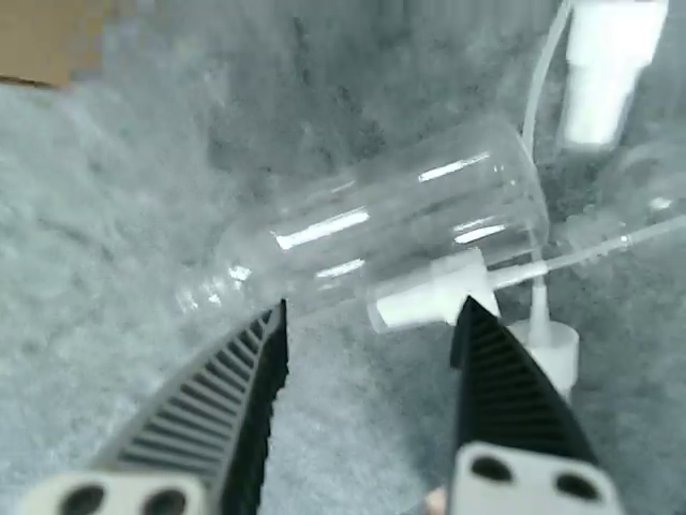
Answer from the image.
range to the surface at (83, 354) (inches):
7.5
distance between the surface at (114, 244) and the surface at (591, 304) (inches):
6.7
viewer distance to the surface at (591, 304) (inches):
6.5
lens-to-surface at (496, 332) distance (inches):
4.6
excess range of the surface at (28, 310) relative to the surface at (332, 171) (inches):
1.0
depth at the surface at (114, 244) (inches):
7.0
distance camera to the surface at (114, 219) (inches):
6.9
